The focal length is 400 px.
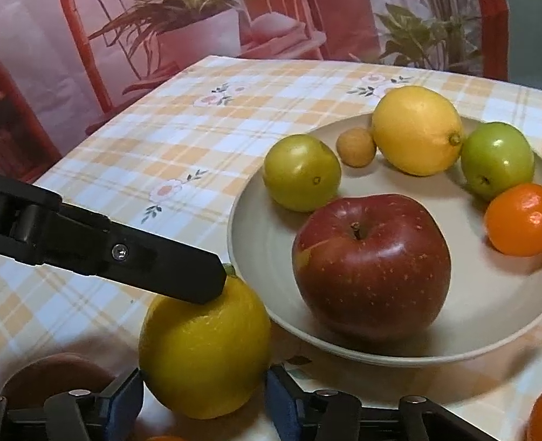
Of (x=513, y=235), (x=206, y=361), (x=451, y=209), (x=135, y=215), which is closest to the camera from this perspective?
(x=206, y=361)

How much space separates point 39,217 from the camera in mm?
87

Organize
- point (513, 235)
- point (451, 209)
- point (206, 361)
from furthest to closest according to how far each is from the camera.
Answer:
point (451, 209)
point (513, 235)
point (206, 361)

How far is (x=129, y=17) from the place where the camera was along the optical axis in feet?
1.869

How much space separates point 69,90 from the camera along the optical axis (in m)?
0.601

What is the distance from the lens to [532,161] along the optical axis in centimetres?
18.9

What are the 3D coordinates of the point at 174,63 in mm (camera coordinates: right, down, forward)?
(-154, -272, 640)

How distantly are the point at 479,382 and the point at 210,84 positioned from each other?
1.515ft

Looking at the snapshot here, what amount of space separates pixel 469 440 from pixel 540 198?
149 millimetres

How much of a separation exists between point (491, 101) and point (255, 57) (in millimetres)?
457

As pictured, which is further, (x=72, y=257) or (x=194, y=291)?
(x=194, y=291)

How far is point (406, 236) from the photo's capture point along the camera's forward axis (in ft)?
0.454

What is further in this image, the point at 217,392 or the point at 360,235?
the point at 360,235

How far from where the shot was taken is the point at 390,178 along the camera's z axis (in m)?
0.254

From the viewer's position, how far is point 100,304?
9.57 inches

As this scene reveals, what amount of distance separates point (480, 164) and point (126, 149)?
34.9 centimetres

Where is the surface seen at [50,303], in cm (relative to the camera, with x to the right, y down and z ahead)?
(-16.0, 5.7, 25.8)

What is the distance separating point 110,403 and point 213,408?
0.157 feet

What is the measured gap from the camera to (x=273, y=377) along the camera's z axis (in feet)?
0.412

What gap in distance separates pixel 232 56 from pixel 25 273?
0.509m

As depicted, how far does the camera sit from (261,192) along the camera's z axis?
254 millimetres

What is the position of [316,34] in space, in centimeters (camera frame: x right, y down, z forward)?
(9.4, -34.7, 69.5)
